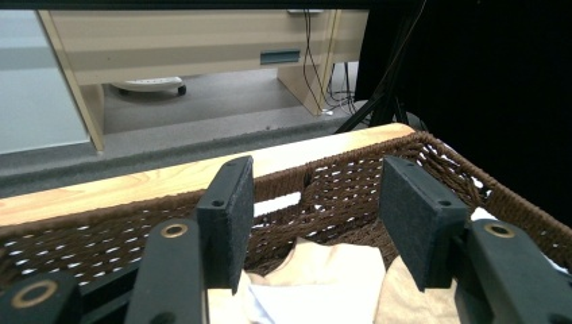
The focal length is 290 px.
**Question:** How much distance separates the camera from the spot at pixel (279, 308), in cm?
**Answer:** 23.5 centimetres

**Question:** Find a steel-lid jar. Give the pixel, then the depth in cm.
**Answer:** Steel-lid jar not visible

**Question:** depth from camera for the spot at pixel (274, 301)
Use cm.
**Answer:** 24.1 centimetres

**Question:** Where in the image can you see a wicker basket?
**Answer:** (337, 182)

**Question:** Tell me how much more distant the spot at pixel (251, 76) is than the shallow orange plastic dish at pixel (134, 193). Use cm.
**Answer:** Can't see any shallow orange plastic dish

